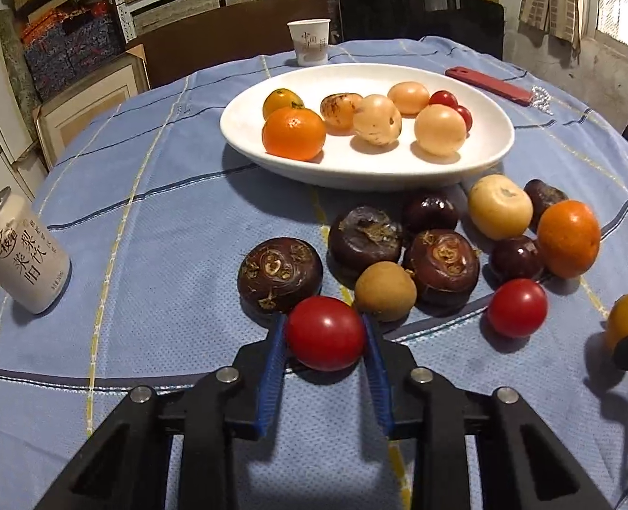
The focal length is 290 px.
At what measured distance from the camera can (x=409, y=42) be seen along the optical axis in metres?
0.511

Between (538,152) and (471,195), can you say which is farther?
(538,152)

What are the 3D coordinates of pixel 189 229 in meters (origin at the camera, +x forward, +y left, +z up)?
(0.188, 0.086, 0.017)

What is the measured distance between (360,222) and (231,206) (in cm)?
9.8

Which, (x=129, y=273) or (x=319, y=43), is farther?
(x=319, y=43)

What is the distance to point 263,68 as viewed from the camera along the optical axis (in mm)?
439

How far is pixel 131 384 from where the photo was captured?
0.120 m

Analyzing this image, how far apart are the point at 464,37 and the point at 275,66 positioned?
1.296m

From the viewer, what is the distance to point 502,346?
117 millimetres

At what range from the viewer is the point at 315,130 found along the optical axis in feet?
0.602

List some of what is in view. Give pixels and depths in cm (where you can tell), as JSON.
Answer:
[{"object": "drink can", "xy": [22, 260]}, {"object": "paper cup", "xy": [309, 41], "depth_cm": 38.0}]

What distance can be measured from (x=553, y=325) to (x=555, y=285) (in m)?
0.030

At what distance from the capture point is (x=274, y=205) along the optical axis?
193 millimetres

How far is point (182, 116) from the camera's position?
332 millimetres

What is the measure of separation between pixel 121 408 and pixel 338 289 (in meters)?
0.113

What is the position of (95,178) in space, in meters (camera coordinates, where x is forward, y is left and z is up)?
(0.260, 0.260, 0.089)

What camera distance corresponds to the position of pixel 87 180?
0.853ft

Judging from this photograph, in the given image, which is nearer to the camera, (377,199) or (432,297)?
(432,297)
